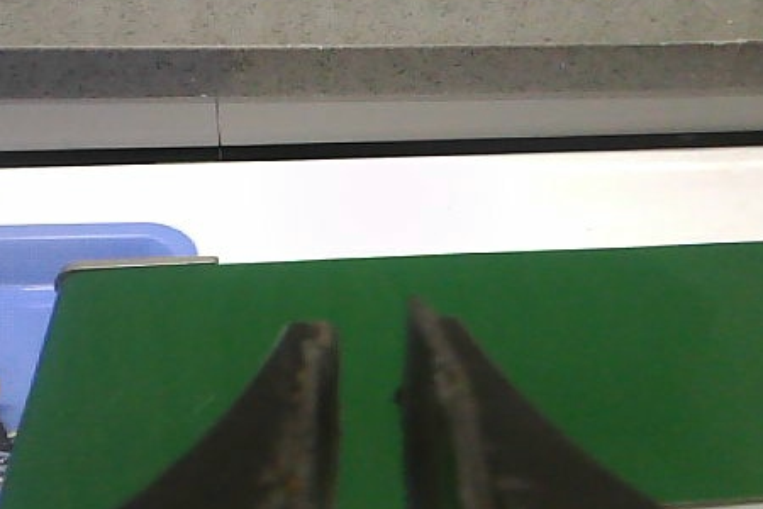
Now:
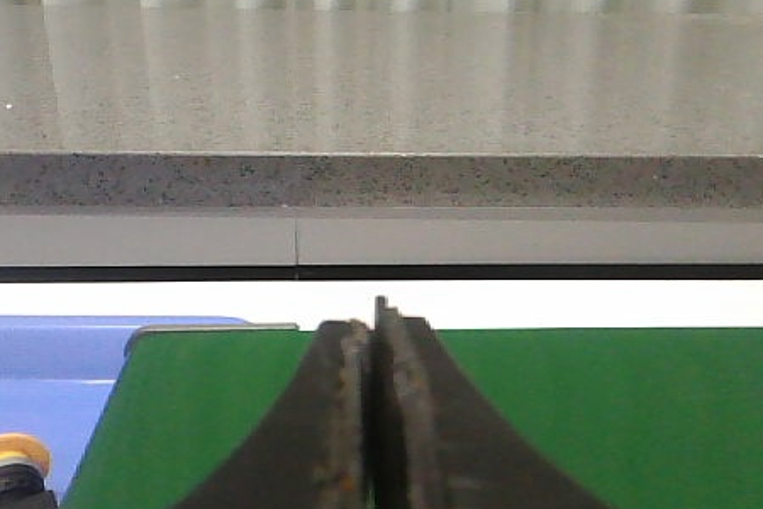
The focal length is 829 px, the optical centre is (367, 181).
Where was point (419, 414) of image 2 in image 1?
on the gripper
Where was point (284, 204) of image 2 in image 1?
[202, 94]
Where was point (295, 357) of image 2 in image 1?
[214, 296]
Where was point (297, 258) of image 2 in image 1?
[220, 139]
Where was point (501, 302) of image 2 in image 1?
[413, 184]
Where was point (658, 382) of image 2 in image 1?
[534, 313]
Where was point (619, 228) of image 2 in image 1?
[527, 107]
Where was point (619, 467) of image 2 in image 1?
hidden
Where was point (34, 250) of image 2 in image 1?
out of view
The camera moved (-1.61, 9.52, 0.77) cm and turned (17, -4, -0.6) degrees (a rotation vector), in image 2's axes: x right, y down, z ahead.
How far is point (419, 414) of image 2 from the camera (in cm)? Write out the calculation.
Match in image 1: it moves with the camera, so can't triangulate
Depth ~ 8.6 cm
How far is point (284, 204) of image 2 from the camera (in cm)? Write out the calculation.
Match in image 1: (202, 94)
Lens distortion: small
With the camera's turn undone = (202, 94) rotated by (-17, 4, 0.6) degrees = (260, 341)
Shift in y = 341 - 204 = 137 px
Pixels from centre = 341 - 181 = 160 px
Depth = (focal length * move down - pixels from centre * move ahead) / shift = (829 * 9.52 - 160 * 0.77) / 137 = (7892.08 - 123.2) / 137 = 7768.88 / 137 = 56.7 cm
